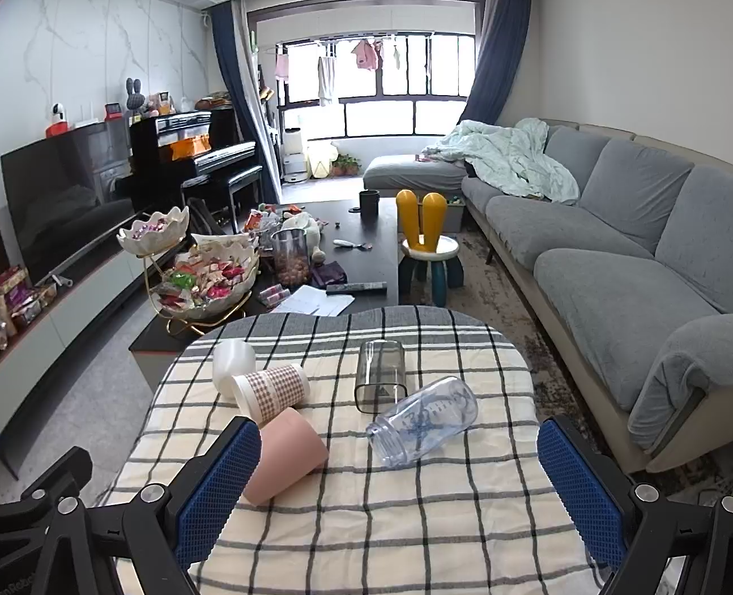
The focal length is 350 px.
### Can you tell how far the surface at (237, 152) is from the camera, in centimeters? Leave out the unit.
274.0

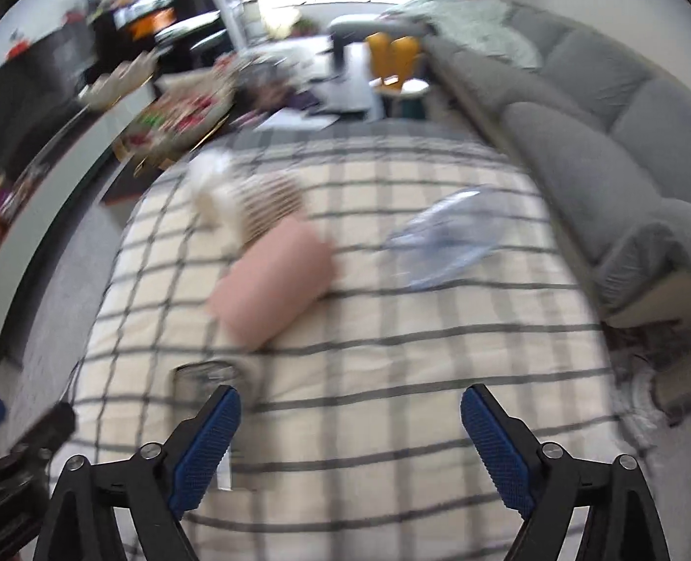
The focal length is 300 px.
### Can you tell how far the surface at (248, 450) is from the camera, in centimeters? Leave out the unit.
20.4

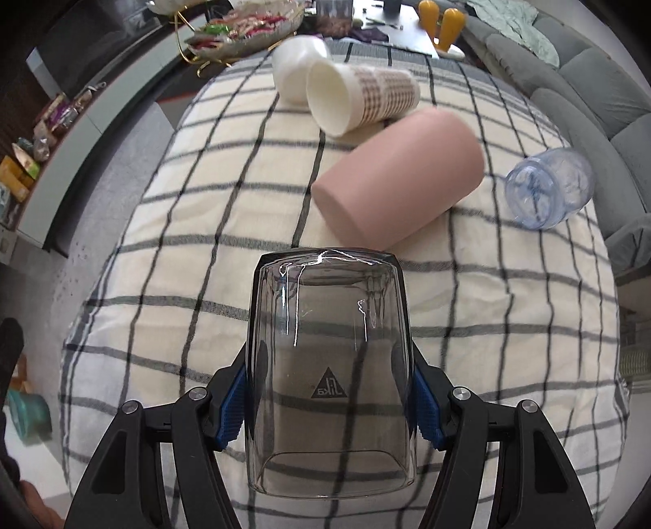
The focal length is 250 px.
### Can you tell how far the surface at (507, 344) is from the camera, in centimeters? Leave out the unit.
15.4

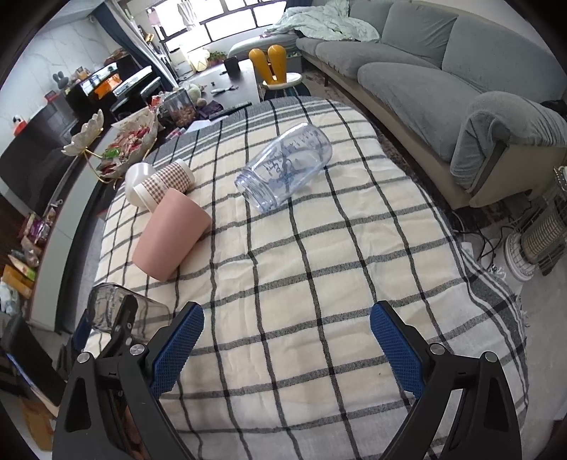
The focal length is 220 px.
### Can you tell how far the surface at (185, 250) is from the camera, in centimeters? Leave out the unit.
25.4

